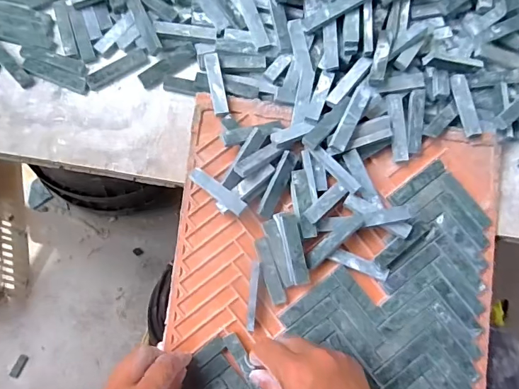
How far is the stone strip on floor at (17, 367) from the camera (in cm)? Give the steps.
Endpoints: (25, 354), (12, 378)
True size ≈ 5.0 cm
Size in pixels = √((25 - 12)² + (378 - 354)²) = 27 px
Focal length ≈ 420 px
Distance = focal length · true size / size in pixels = 420 · 5.0 / 27 = 77.8 cm
